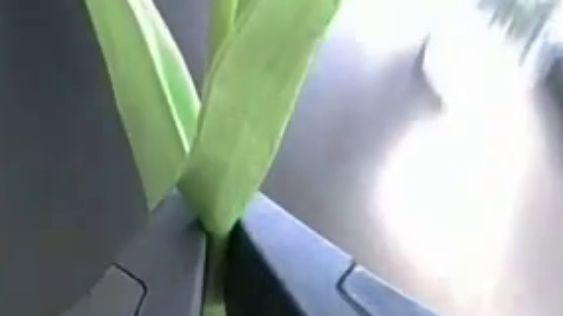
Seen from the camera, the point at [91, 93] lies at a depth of 291 mm.
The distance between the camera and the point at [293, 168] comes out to 337 mm.
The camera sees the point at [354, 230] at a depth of 342 mm.
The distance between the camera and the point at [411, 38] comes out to 439 mm.
